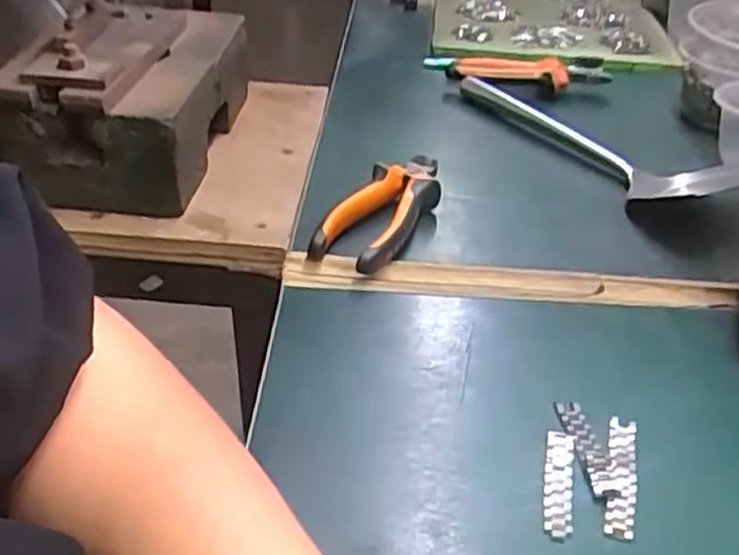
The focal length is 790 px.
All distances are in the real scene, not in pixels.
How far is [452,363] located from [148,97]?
0.956 ft

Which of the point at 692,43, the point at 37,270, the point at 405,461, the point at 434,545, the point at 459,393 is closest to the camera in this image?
the point at 37,270

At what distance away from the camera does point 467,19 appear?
3.265ft

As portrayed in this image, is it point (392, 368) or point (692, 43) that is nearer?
point (392, 368)

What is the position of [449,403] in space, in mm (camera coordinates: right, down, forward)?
(43, 68, 424)

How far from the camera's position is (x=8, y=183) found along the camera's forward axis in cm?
29.5

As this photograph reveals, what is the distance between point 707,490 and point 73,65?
1.561ft

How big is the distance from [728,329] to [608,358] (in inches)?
4.11

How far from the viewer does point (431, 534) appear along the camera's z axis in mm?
349

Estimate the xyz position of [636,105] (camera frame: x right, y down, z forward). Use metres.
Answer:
(0.275, -0.176, 0.828)

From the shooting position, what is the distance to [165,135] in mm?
549

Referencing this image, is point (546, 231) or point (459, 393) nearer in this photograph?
point (459, 393)

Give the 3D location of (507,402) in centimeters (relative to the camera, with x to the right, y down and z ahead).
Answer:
(7.4, 6.7, 42.2)

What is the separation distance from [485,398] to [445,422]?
1.24 inches

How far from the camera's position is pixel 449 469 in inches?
15.05

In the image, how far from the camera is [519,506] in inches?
14.38

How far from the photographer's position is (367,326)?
481 millimetres

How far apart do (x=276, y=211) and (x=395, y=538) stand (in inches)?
11.88

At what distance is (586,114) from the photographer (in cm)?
81.6

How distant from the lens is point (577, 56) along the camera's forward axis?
90.7cm

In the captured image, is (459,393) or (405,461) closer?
(405,461)

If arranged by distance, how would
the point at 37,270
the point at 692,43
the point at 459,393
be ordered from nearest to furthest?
the point at 37,270 < the point at 459,393 < the point at 692,43

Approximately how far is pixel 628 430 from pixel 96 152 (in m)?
0.400
